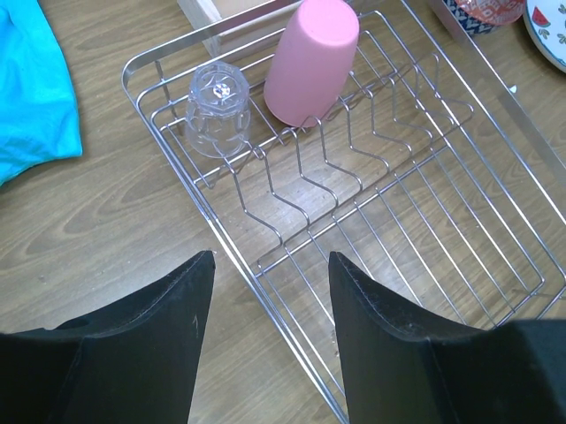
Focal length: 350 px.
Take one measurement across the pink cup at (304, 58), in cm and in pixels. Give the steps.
Real size ≈ 6.7 cm
Edge pixels: (277, 47), (346, 75)
Size in pixels = √((346 - 277)² + (75 - 47)²) = 74 px
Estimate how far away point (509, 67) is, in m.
0.490
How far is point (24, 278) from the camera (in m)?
0.309
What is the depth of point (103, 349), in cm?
6.0
